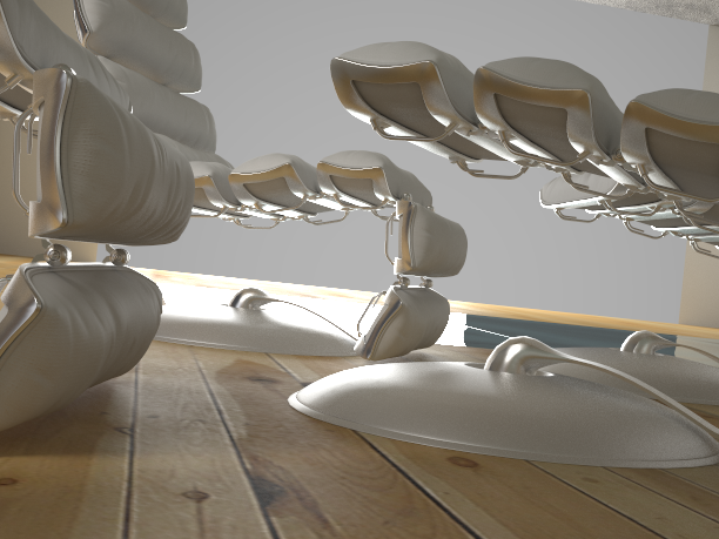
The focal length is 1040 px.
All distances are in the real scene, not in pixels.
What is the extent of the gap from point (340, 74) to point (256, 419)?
0.38m

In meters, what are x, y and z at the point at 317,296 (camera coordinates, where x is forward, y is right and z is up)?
(5.45, -0.22, -0.14)

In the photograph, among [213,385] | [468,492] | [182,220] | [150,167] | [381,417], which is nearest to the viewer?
[468,492]

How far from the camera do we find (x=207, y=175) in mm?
1904

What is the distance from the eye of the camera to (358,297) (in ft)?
19.8

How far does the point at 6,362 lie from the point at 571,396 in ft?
2.10

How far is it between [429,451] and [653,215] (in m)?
1.20

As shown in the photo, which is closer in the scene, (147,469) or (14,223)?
(147,469)

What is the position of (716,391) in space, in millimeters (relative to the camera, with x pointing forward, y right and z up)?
(1865, 644, -221)

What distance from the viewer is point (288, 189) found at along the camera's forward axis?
194cm

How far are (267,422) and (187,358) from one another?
584mm

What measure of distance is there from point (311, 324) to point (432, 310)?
24cm

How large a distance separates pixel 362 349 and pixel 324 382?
1.84 ft

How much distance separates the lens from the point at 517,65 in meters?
1.06

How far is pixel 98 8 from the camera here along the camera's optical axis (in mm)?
1984

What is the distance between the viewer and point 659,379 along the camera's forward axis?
1.87 m

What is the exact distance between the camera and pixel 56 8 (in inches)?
287

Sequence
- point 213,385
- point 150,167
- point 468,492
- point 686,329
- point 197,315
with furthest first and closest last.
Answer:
point 686,329 > point 197,315 > point 213,385 > point 150,167 > point 468,492

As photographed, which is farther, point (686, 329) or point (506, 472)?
point (686, 329)

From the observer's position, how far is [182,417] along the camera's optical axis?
1.09m

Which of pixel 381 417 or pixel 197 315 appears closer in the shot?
pixel 381 417

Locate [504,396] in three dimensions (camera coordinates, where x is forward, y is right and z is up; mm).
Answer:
(1151, 161, -140)

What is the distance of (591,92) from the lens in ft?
3.36
